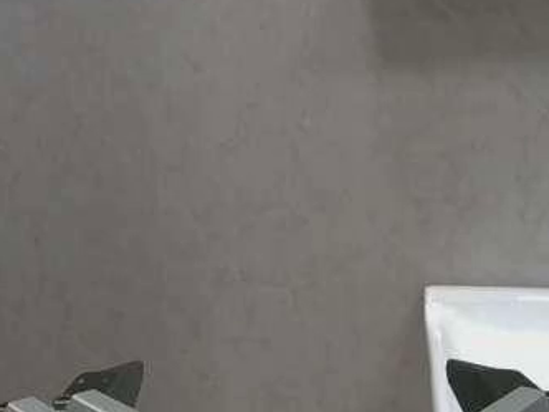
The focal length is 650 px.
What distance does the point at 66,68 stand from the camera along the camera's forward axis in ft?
0.707

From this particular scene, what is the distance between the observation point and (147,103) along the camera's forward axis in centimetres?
21.3

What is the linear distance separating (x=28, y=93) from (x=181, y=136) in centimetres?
5.6

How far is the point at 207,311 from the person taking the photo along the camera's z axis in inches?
8.75

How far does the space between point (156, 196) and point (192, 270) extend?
28 mm

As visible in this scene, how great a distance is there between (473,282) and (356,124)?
6.1cm

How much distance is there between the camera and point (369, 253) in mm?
209

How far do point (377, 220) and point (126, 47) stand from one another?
0.323ft

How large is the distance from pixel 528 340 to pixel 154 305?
0.400 feet

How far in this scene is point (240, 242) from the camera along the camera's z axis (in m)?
0.216

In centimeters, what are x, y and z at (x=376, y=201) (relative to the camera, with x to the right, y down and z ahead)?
(3.2, -0.1, 20.6)

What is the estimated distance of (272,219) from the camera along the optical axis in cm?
21.3

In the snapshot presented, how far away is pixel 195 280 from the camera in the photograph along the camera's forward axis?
22.1cm

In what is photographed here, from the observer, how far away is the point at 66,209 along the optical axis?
8.85 inches

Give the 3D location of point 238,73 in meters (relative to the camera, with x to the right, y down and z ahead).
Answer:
(-0.011, -0.042, 0.206)

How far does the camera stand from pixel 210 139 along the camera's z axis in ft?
0.693

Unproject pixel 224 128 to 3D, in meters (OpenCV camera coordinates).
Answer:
(-0.016, -0.025, 0.210)

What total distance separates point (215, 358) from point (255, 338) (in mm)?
17
